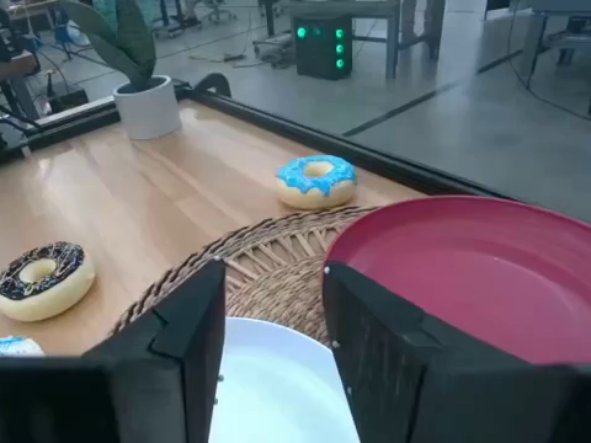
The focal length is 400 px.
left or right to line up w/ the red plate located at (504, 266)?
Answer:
Right
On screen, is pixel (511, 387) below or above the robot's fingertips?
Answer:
Below
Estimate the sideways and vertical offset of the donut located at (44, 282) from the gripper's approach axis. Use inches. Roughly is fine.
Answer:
Left by 7 in and down by 4 in
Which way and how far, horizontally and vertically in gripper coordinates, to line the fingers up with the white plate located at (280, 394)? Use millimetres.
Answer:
Right by 12 mm and down by 111 mm
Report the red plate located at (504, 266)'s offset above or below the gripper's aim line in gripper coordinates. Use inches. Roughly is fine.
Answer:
Down by 3 in
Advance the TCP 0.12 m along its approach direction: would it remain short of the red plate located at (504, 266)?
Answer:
Yes
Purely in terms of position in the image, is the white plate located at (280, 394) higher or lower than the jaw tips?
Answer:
Lower
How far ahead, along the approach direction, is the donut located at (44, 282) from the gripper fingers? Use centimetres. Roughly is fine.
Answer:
Roughly 19 cm
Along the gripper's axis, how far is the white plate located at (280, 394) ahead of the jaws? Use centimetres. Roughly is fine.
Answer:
Roughly 7 cm
